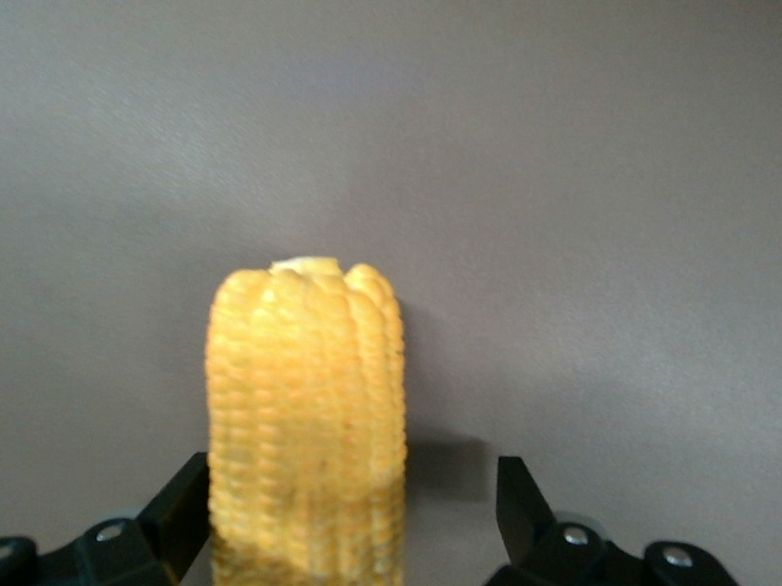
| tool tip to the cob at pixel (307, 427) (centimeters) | 6.4 |
